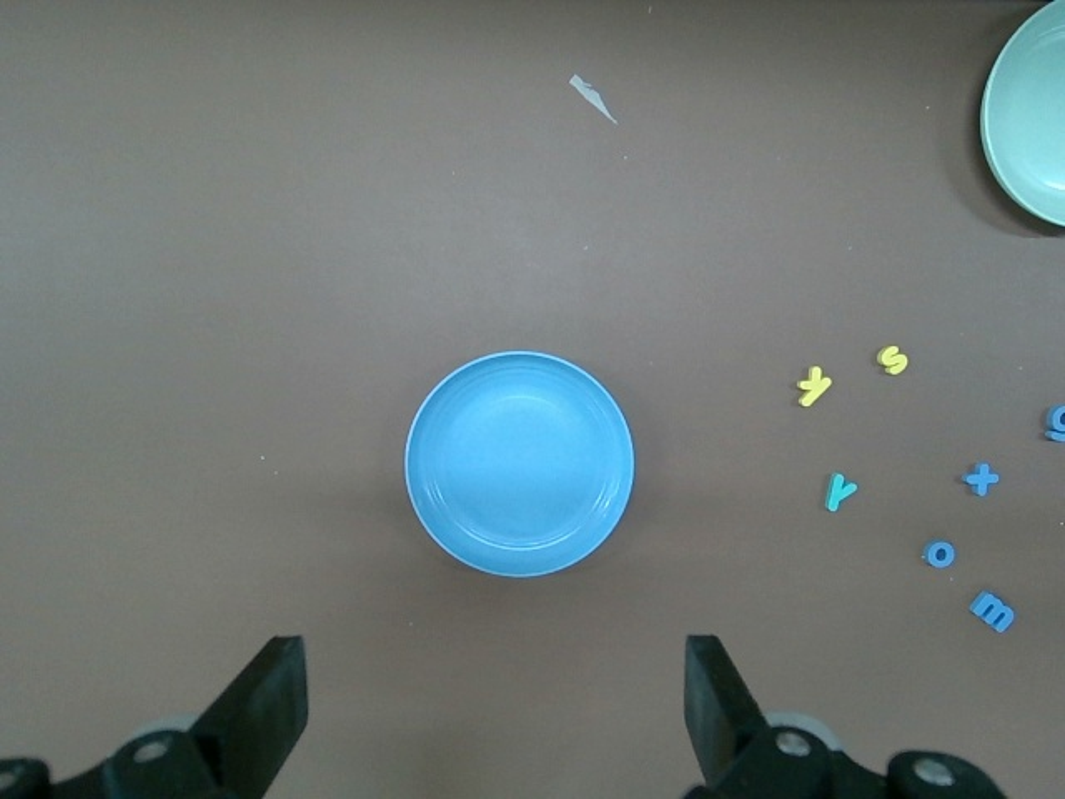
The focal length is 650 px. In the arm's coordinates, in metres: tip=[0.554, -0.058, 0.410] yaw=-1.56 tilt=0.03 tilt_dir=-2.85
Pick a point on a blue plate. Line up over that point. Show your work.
Blue plate: pixel (520, 441)
Where the gripper would land: (522, 423)
Gap right in the picture: about -0.002 m
Gap up in the picture: about -0.017 m
Picture right, in the arm's axes = (cos(yaw), sin(yaw)) = (cos(-1.56), sin(-1.56)) = (0.011, -1.000)
Picture up, in the arm's axes = (-sin(yaw), cos(yaw)) = (1.000, 0.011)
Move = gap right * picture right + gap up * picture up = -0.002 * (0.011, -1.000) + (-0.017) * (1.000, 0.011) = (-0.017, 0.002) m
Target = tip + move = (0.554, -0.058) + (-0.017, 0.002) = (0.537, -0.056) m
Distance to move = sqrt((-0.017)^2 + 0.002^2) = 0.017 m
Lined up already (within 0.02 m)? 0.017 < 0.02, so yes
